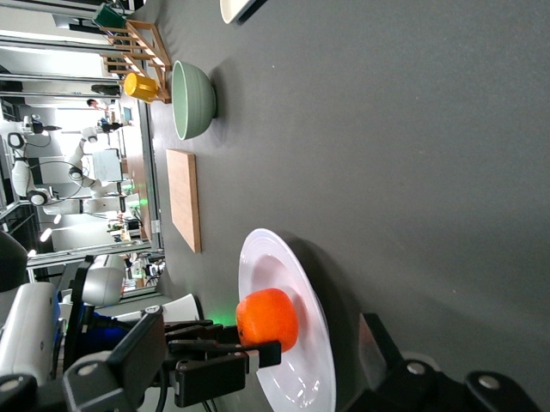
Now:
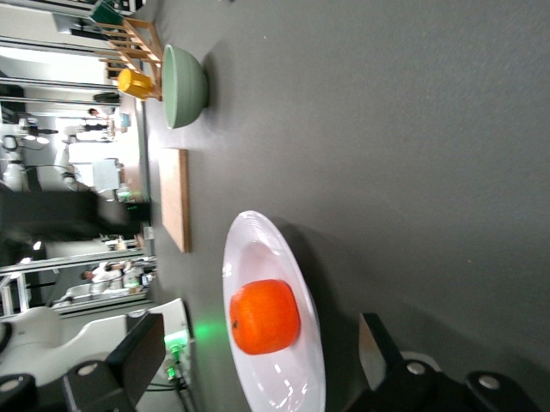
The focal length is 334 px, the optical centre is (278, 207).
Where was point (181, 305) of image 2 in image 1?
[193, 301]
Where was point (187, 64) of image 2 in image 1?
[197, 81]
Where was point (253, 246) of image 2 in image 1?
[266, 259]
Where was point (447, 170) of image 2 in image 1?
[435, 215]
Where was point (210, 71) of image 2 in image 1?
[218, 85]
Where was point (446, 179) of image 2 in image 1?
[434, 222]
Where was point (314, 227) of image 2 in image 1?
[322, 245]
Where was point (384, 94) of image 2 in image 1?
[383, 142]
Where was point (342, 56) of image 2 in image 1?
[345, 100]
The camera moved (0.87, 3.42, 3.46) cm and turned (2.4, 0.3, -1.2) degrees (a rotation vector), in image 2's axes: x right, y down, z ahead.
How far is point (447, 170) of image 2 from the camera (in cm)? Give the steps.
Match in image 1: (435, 215)
Lens distortion: small
Corrected for the turn = (435, 215) rotated by (-2.4, -0.3, 1.2) degrees = (433, 232)
Parallax in y = 232 - 170 = 62 px
Pixels from centre = 232 - 207 = 25 px
Depth = (focal length · move down - pixels from centre · move ahead) / parallax = (334 · 3.42 - 25 · 3.46) / 62 = (1142.28 - 86.5) / 62 = 1055.78 / 62 = 17.0 cm
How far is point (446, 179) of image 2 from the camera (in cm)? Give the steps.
Match in image 1: (434, 222)
Lens distortion: small
Corrected for the turn = (434, 222) rotated by (-2.4, -0.3, 1.2) degrees = (432, 239)
Parallax in y = 239 - 179 = 60 px
Pixels from centre = 239 - 207 = 32 px
Depth = (focal length · move down - pixels from centre · move ahead) / parallax = (334 · 3.42 - 32 · 3.46) / 60 = (1142.28 - 110.72) / 60 = 1031.56 / 60 = 17.2 cm
